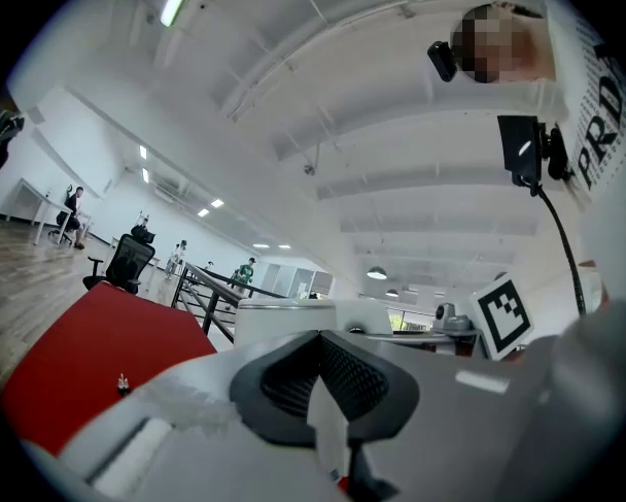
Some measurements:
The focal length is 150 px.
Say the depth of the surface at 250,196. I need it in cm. 253.5 centimetres
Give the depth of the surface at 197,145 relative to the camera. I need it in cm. 171.1 centimetres
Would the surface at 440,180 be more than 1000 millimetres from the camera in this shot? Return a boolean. true
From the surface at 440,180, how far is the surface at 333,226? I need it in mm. 2914 millimetres
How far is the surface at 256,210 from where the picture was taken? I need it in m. 2.661 metres
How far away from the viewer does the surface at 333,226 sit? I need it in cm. 451.4 centimetres
